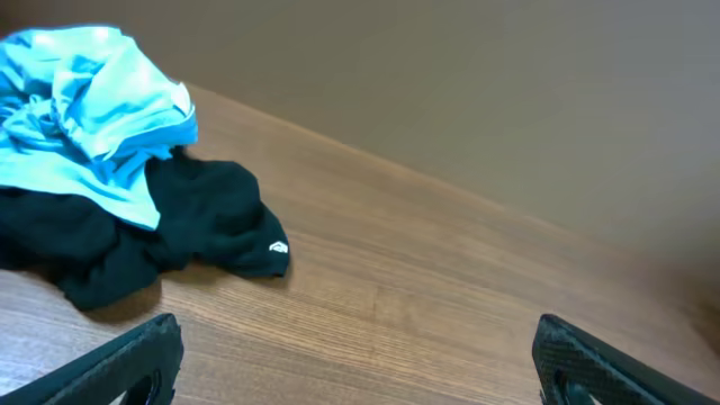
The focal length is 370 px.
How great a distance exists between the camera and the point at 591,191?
624mm

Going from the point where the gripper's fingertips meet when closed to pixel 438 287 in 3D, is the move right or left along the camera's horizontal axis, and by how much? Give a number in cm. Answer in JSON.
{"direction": "right", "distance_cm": 9.1}

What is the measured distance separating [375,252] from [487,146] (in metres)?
0.288

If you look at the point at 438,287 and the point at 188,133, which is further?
the point at 438,287

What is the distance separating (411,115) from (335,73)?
13.1 centimetres

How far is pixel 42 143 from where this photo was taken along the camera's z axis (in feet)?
0.988

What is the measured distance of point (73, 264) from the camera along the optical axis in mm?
257

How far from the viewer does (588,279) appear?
0.569 metres

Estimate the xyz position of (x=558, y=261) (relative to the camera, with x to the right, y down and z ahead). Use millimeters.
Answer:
(314, 92, 576)

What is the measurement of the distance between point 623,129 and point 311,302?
20.90 inches

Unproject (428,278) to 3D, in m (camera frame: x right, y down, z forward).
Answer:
(0.080, 0.089, 0.433)

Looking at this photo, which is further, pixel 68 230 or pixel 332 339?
pixel 332 339

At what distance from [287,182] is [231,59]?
0.224 metres

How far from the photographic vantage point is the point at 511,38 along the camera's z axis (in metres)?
0.486

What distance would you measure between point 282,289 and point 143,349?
27.3cm

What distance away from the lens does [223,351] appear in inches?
11.10

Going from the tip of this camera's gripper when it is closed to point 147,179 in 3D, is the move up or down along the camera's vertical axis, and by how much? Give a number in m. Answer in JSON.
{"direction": "up", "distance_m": 0.055}

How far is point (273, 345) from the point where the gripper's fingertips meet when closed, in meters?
0.233

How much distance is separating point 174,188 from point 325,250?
0.164 meters

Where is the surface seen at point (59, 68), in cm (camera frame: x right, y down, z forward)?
(-25.3, -11.3, 30.2)

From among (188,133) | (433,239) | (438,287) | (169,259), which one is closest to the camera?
(169,259)

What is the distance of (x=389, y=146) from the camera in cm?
60.9

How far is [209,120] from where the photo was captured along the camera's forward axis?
1.686 feet

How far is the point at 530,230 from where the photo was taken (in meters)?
0.620

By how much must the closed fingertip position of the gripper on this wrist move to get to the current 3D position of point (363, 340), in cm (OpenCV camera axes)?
(0.4, 9.3, 24.1)

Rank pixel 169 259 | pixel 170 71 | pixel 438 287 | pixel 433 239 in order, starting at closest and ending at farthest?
pixel 169 259, pixel 438 287, pixel 433 239, pixel 170 71
